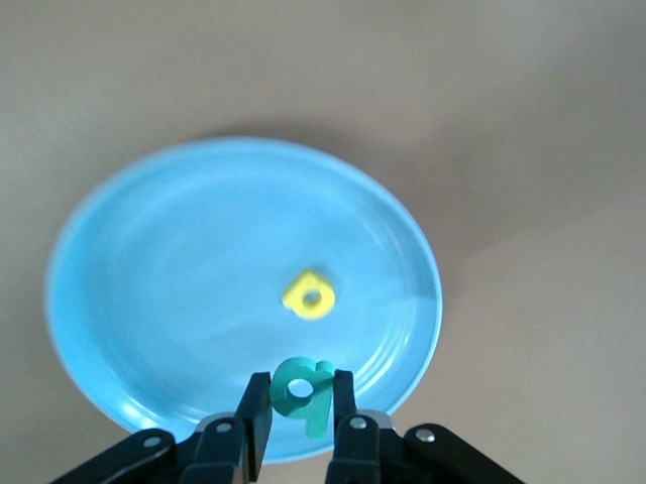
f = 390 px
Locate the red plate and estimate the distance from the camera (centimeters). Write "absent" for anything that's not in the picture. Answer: absent
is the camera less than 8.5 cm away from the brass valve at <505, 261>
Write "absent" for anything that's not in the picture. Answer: absent
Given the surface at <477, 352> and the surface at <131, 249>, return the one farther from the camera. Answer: surface at <477, 352>
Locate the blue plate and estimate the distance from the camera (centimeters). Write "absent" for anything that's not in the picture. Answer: <152, 272>, 20.2 cm
